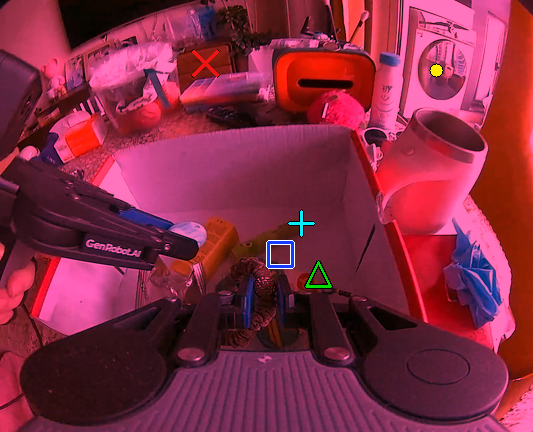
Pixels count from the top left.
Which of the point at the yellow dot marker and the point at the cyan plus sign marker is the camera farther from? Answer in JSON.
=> {"estimate": "point at the yellow dot marker"}
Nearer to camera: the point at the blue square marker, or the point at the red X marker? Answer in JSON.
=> {"estimate": "point at the blue square marker"}
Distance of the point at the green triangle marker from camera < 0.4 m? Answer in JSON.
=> {"estimate": true}
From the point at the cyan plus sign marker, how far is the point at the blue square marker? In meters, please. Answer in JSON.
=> {"estimate_m": 0.048}
